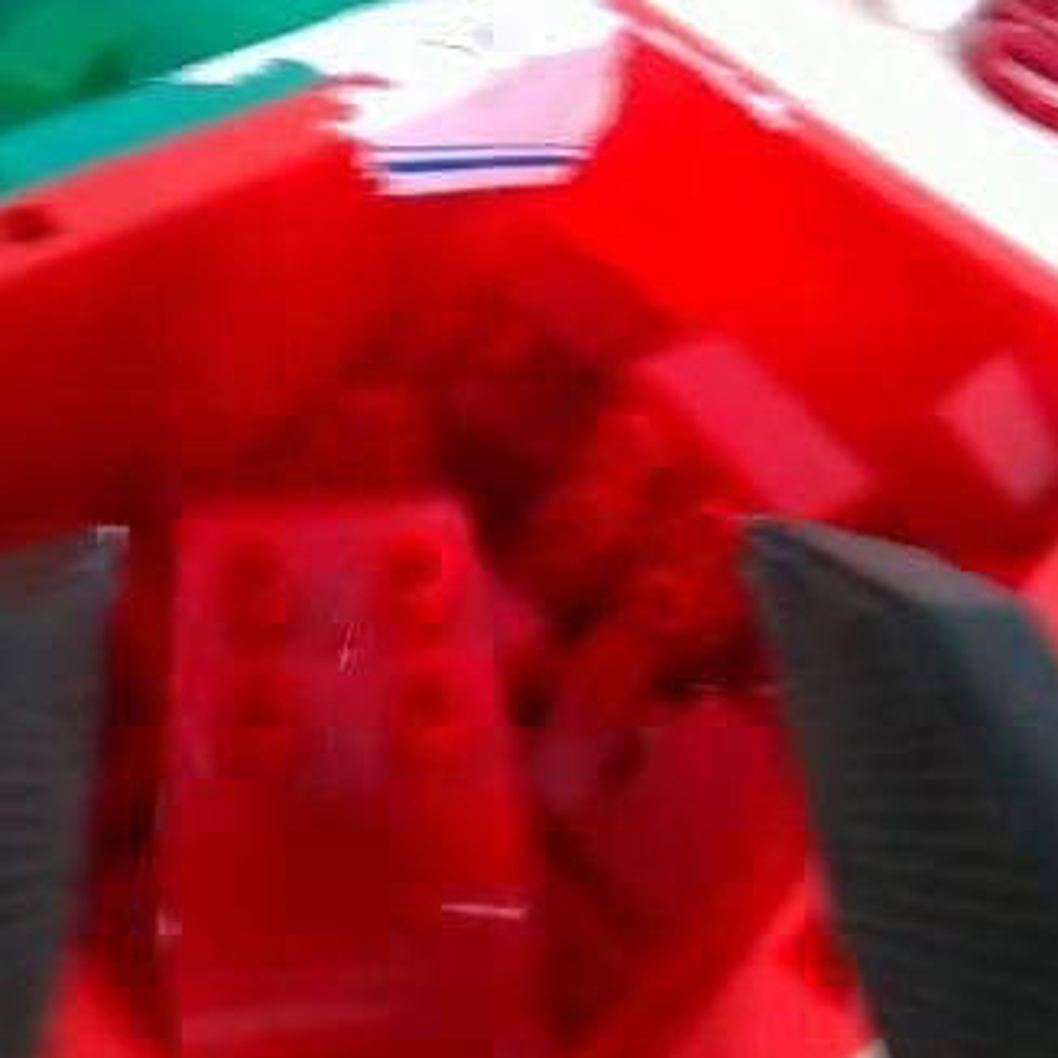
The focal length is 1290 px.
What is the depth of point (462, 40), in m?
0.19
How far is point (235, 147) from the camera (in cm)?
15.6
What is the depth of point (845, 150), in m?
0.20
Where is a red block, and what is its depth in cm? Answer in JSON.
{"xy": [342, 832], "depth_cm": 12.0}
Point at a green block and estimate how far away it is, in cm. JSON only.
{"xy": [53, 53], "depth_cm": 25.1}
